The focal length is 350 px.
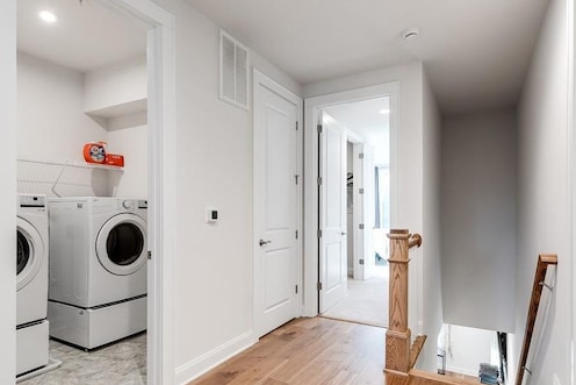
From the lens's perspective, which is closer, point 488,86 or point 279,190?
point 279,190

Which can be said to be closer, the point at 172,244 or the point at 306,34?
the point at 172,244

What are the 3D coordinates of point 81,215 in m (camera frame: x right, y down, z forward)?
(-1.67, 0.19, 2.81)

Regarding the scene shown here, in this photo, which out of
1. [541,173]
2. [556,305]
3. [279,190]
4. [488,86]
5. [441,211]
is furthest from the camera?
[441,211]

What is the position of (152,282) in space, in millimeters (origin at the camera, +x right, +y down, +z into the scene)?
(-810, 537, 2080)

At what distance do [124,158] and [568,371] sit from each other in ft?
13.1

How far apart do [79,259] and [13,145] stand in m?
1.62

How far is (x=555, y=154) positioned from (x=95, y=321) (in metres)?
3.40

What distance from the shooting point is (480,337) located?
6.90 m

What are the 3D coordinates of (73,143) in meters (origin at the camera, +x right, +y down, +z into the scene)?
(-2.24, -0.51, 3.65)

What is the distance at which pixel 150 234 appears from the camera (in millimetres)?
2097

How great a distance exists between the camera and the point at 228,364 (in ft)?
8.20

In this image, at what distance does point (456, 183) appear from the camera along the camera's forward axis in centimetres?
532

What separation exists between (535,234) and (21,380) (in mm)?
3909

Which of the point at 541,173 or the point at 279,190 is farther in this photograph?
the point at 279,190

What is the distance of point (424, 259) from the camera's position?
3.40m

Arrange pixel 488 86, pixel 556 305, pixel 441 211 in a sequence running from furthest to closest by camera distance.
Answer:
pixel 441 211
pixel 488 86
pixel 556 305

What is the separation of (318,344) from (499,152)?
3.89m

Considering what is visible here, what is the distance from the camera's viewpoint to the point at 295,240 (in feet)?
12.0

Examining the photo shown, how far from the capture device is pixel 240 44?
283cm

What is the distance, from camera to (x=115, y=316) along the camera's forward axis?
2903 mm

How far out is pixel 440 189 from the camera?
528 cm

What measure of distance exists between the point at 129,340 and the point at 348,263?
4.33 metres
